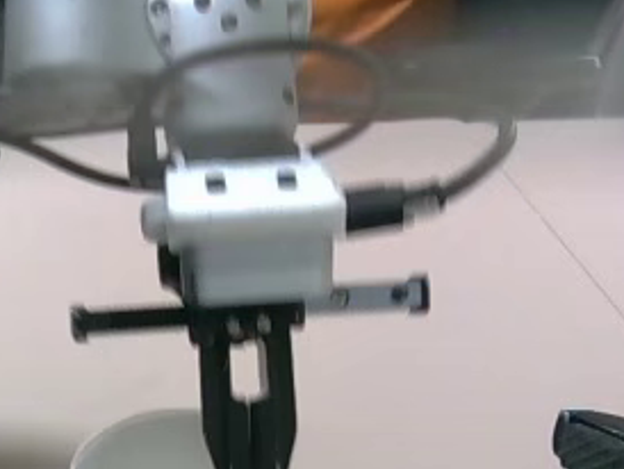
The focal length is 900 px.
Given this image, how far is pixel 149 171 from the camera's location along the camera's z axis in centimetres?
32.3

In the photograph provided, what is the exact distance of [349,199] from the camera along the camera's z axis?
30.4 centimetres

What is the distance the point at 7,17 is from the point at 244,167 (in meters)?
0.102

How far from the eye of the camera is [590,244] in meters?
0.642

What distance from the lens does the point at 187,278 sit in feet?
0.943

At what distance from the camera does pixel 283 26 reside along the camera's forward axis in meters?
0.310

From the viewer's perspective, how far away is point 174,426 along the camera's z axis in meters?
0.327

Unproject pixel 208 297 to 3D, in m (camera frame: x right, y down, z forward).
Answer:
(-0.033, 0.020, 0.288)

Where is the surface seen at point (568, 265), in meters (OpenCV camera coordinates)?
(0.161, 0.022, 0.614)

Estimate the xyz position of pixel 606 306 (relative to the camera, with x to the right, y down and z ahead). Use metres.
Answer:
(0.175, 0.045, 0.578)

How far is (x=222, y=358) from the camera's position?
30.2 centimetres

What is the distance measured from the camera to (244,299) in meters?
0.291

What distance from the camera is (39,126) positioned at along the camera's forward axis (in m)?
0.329
